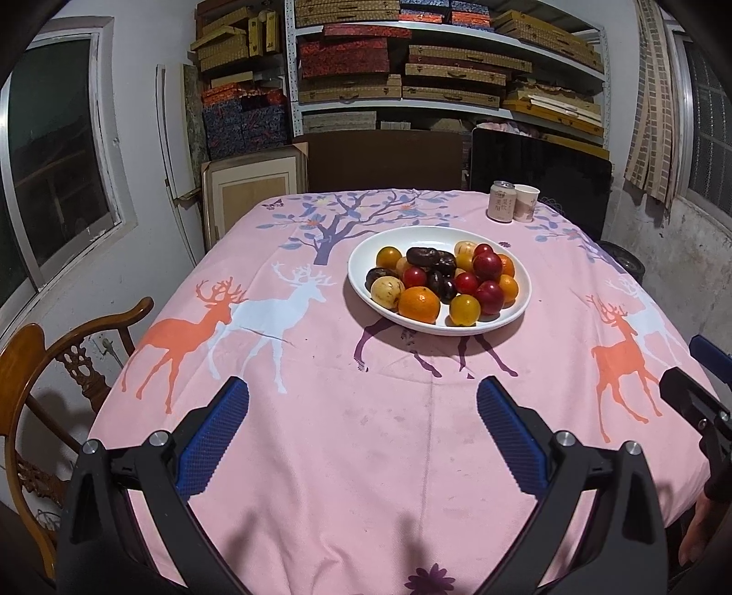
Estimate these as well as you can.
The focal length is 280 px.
Operator: Which is closer to where the photo was taken from, the white plate seen at (x=513, y=311) or the table seen at (x=366, y=458)?
Robot: table
Operator: If I'm looking through this camera, how far away is the can seen at (x=502, y=202)? Use inches.
Robot: 22.2
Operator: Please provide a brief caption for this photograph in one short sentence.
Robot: A plate of colourful fruit rests on a pink tablecloth decorated with deer.
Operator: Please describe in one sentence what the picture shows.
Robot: The picture shows a gripper's jaws in front of a table with a pink patterned cloth, on which there are a plate of assorted fruit, a can and a cup, with shelves of stacked boxes in the background.
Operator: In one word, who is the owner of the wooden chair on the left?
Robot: Unknown
Operator: Please report the distance between the lens and point (x=307, y=223). Use inches.
Robot: 23.5
Operator: What depth does the camera see point (x=356, y=114) at? Use inches.
Robot: 49.4
